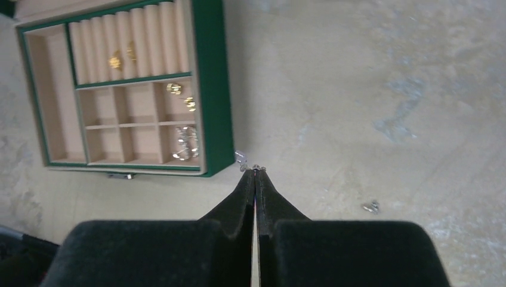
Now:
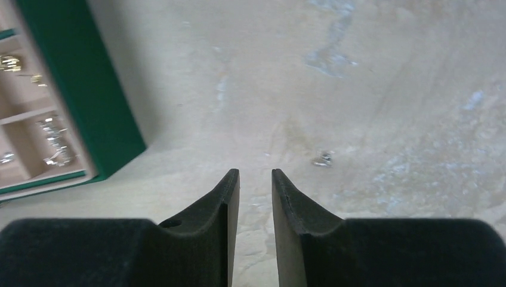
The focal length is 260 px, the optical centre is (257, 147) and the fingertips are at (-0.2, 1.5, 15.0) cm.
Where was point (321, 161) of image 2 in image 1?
[369, 207]
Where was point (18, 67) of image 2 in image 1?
[179, 92]
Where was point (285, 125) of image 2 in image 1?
[346, 171]
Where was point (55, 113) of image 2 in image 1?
[191, 125]
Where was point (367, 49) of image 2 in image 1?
[427, 127]
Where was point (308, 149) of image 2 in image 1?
[361, 194]
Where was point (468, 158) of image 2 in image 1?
out of view
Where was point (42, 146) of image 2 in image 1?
[173, 143]
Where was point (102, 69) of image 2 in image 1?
[224, 101]
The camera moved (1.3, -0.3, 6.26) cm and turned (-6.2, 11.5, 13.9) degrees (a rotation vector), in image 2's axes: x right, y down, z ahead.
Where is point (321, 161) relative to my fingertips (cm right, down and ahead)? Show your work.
In image 1: (369, 207)
Lens distortion: small
With the camera's turn undone = (369, 207) rotated by (6.2, -11.5, -13.9) degrees = (317, 155)
Shift in y = 155 - 161 = -6 px, too small to triangulate
Estimated depth ≈ 21.4 cm
Right of the camera = (x - centre x) · depth / focal length = (321 - 257) · 21.4 / 260 = 5.3 cm
Down from the camera = (y - centre y) · depth / focal length = (161 - 147) · 21.4 / 260 = 1.2 cm
From the fingertips = (right, down, depth) - fingertips = (5.3, 1.2, 21.4) - (-0.2, 1.5, 15.0) = (5.5, -0.3, 6.4) cm
Between the fingers? no
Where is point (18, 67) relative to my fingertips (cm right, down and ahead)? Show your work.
In image 1: (179, 92)
Lens distortion: small
With the camera's turn undone = (179, 92) rotated by (6.2, -11.5, -13.9) degrees = (99, 85)
Shift in x = 99 - 18 = 81 px
Pixels from centre = 99 - 257 = -158 px
Depth = (focal length · move right - pixels from centre · move ahead) / shift = (260 · 1.3 - (-158) · 6.26) / 81 = (338 - (-989.08)) / 81 = 1327.08 / 81 = 16.4 cm
Right of the camera ≈ -15.3 cm
Down from the camera ≈ -5.1 cm
From the fingertips = (right, down, depth) - fingertips = (-15.3, -5.1, 16.4) - (-0.2, 1.5, 15.0) = (-15.1, -6.6, 1.4) cm
Between the fingers? no
